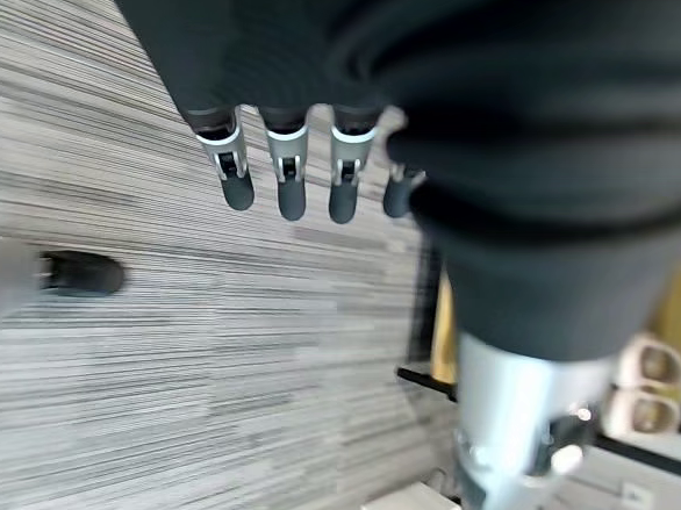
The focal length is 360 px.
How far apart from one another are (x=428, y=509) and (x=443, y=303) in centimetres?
52.3

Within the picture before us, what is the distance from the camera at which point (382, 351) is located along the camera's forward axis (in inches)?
35.49

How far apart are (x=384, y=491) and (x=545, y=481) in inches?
39.85

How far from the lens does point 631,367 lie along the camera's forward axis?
0.655 m

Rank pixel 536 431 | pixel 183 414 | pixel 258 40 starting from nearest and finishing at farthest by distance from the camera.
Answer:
pixel 258 40 < pixel 536 431 < pixel 183 414

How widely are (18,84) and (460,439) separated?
0.610 meters

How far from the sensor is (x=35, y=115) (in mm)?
466

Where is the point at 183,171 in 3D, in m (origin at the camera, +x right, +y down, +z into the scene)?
(-0.246, -0.130, 0.582)

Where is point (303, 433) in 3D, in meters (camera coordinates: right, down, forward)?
(-0.077, 0.385, 0.759)

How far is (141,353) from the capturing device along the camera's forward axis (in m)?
0.559

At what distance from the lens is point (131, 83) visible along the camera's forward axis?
0.530m

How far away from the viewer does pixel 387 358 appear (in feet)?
2.993

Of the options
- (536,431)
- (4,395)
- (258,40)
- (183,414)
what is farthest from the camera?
(183,414)

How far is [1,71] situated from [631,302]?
63.4cm

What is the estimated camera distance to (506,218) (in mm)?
61

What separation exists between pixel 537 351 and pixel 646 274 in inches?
0.94

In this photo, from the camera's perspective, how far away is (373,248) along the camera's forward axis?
0.861 meters

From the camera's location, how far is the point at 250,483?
0.686 m

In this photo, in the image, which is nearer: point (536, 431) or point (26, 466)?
point (536, 431)

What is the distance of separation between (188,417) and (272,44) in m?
0.674

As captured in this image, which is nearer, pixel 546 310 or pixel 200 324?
pixel 546 310

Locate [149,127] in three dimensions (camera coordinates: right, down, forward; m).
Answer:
(-0.279, -0.187, 0.548)

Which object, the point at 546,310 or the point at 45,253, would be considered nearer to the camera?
the point at 546,310
